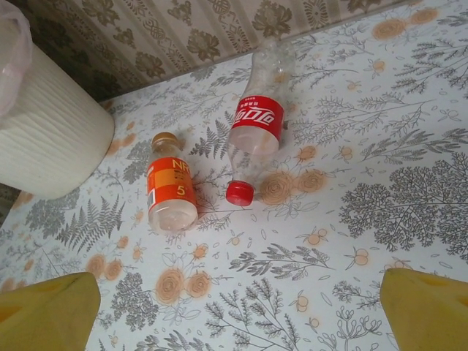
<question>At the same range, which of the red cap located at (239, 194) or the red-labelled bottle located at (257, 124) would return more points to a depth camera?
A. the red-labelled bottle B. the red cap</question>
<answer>A</answer>
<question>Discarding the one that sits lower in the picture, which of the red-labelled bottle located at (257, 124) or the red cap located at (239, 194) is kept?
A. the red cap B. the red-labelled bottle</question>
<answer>B</answer>
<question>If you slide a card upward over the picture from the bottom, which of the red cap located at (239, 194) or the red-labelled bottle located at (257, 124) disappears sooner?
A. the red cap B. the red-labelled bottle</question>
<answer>A</answer>
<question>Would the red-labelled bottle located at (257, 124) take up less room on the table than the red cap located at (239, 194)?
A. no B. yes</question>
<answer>A</answer>
